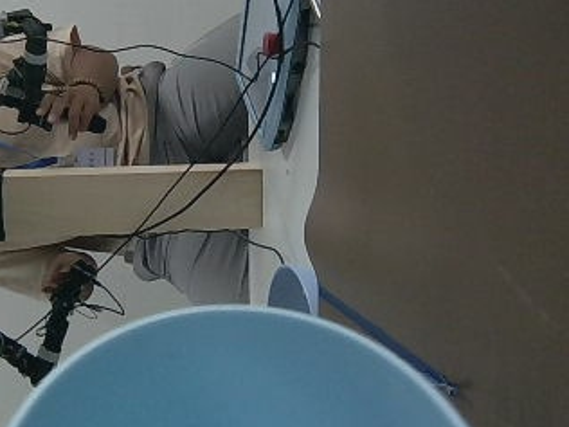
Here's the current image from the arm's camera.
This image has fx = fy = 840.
The scene depth at pixel (x=559, y=40) is 14.5 inches.
Depth-wise, of pixel (x=418, y=152) and pixel (x=353, y=181), the nearer is pixel (x=418, y=152).
The camera sees pixel (x=460, y=373) at a depth of 18.5 inches.
The straight-line distance between pixel (x=353, y=181) and pixel (x=418, y=152) is 4.4 inches.
